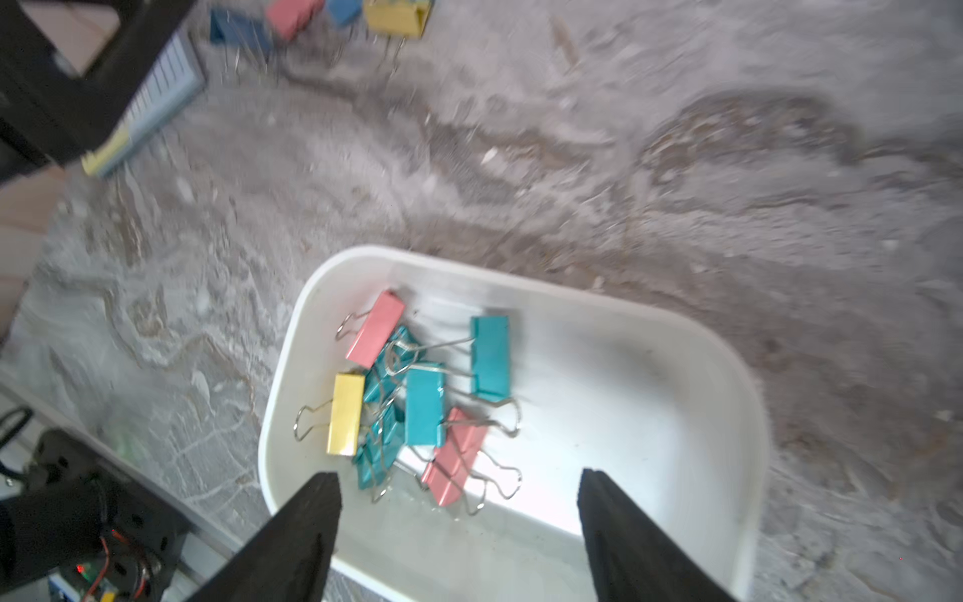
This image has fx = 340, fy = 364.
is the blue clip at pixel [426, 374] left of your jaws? Yes
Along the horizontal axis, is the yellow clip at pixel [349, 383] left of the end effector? Yes
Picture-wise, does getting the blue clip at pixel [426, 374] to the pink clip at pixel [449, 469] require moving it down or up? Down
